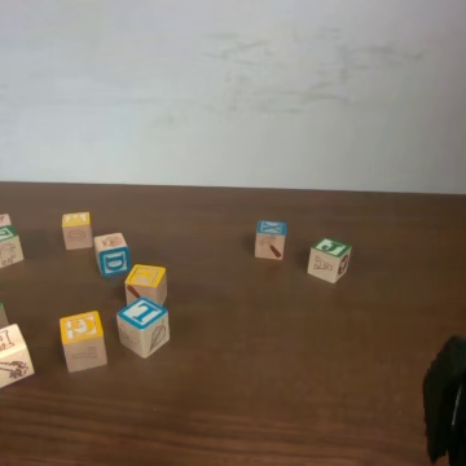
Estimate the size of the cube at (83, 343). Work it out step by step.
Real size ≈ 4.1 cm
Endpoints: (78, 315), (88, 368)
Apparent size = √((88 − 78)² + (368 − 315)²) = 54 px
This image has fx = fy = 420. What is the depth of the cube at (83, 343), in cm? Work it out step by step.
Depth = focal length × real size / apparent size = 420 × 4.1 / 54 = 31.9 cm
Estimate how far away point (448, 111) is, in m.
0.55
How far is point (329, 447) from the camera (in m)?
0.26
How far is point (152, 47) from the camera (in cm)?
55.8
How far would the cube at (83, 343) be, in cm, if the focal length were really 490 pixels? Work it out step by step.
Depth = focal length × real size / apparent size = 490 × 4.1 / 54 = 37.2 cm
